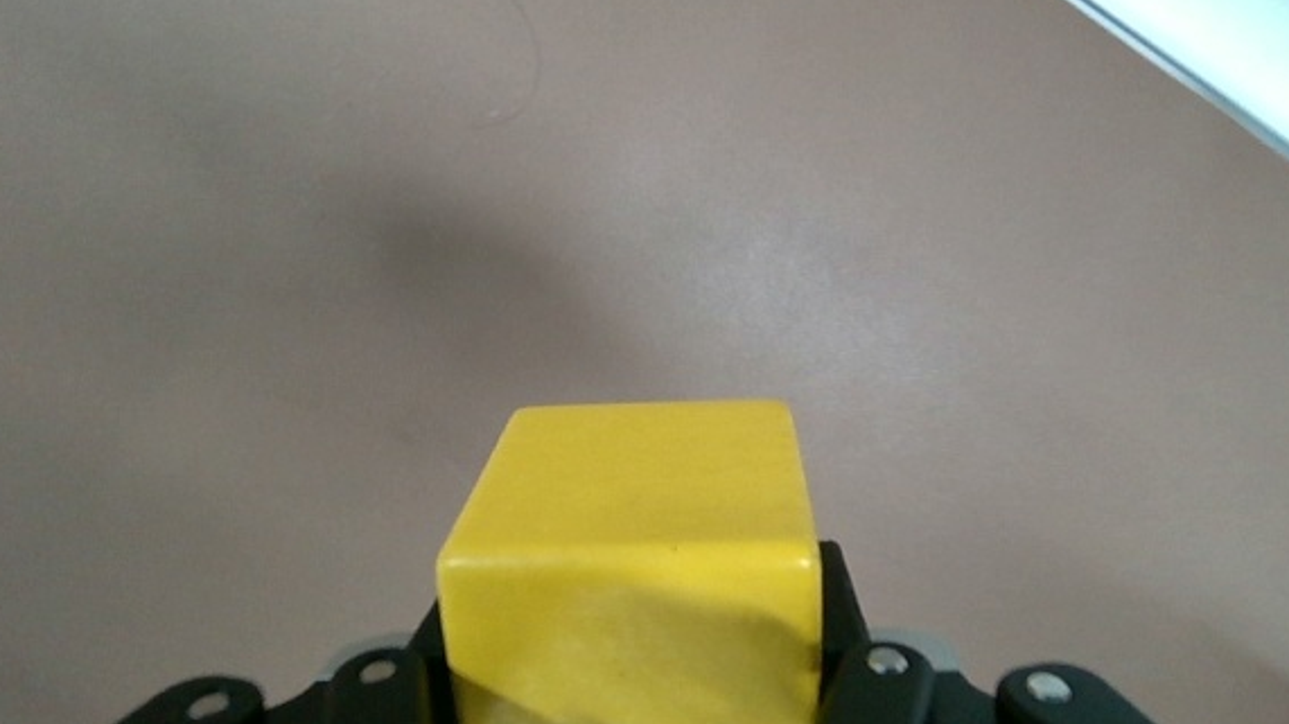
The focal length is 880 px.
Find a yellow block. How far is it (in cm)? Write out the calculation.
Position in the image: (628, 571)
Opposite edges: (441, 602), (818, 602)
Size in the image = 818 - 441 = 377 px
Physical size ~ 5.0 cm
Distance from the camera = focal length * physical size / size in the image = 880 * 5.0 / 377 = 11.7 cm
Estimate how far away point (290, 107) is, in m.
0.354
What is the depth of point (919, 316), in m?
0.382
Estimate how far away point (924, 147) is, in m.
0.380
